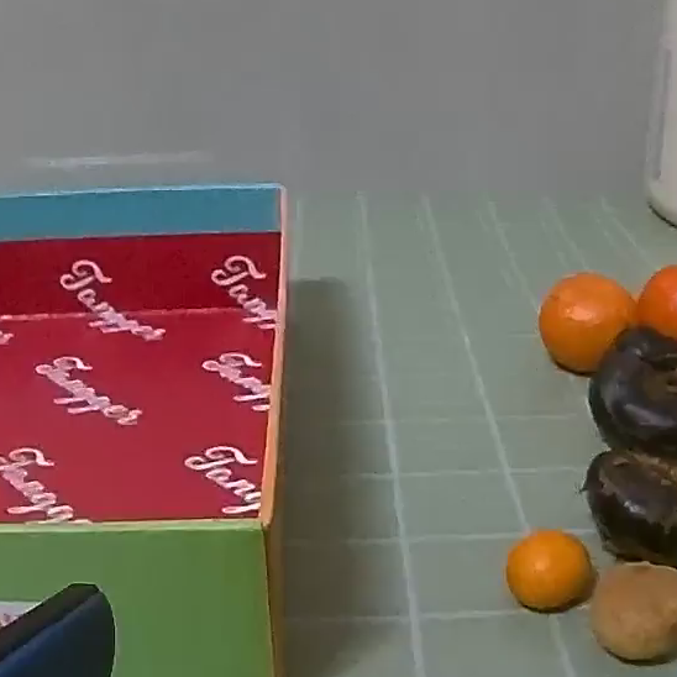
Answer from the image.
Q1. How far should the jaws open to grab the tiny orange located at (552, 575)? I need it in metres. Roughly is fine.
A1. 0.02 m

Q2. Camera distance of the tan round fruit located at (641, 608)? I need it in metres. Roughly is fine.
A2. 0.21 m

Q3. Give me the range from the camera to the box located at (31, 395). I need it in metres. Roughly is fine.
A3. 0.33 m

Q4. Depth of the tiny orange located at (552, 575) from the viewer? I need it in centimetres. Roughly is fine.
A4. 23 cm

